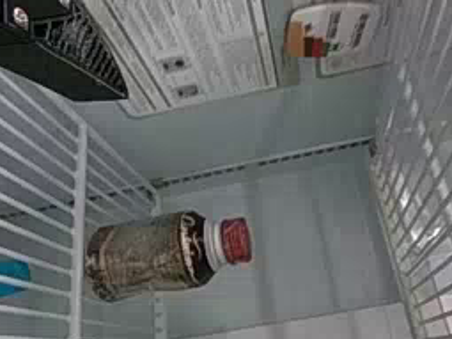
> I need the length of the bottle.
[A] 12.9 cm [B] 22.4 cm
A
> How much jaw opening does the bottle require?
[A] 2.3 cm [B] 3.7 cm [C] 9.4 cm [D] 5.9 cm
D
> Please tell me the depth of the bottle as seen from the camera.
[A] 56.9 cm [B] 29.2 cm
B
